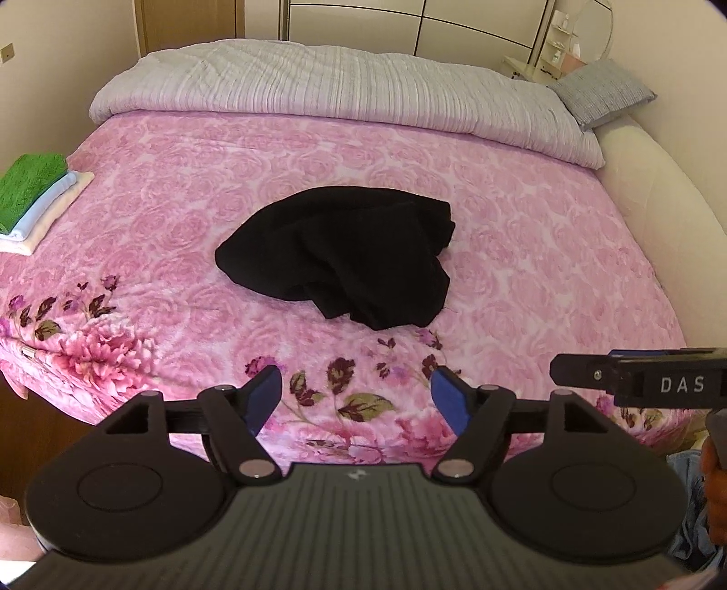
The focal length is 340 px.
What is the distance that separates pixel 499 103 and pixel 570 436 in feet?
4.128

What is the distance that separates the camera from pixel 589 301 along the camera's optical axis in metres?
0.650

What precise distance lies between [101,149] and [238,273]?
847 millimetres

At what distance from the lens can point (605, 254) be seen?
76.3 centimetres

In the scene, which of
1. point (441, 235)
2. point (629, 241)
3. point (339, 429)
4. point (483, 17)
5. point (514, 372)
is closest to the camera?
point (339, 429)

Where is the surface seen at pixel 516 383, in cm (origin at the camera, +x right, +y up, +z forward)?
(27.1, -16.3, 51.4)

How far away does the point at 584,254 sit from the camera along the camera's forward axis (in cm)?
75.3

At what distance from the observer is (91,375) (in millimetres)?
425

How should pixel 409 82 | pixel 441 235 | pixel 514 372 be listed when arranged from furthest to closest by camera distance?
1. pixel 409 82
2. pixel 441 235
3. pixel 514 372

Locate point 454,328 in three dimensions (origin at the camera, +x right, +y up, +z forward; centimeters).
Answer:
(17.0, -7.2, 57.5)

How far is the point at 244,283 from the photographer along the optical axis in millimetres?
563

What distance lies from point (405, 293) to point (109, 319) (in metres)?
0.541

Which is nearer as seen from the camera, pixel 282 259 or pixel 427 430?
pixel 427 430

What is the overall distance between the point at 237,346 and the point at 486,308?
1.492 ft

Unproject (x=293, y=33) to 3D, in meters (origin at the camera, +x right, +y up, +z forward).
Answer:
(-0.445, 1.747, 1.780)

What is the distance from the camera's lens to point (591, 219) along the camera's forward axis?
85.8cm

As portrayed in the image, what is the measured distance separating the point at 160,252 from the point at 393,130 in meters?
0.787

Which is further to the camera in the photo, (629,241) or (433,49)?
(433,49)

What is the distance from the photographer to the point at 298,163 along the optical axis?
2.753 ft

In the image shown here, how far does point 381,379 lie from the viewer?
50.2cm

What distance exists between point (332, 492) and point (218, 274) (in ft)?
1.970

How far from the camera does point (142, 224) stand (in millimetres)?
650

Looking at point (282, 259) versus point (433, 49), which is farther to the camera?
point (433, 49)
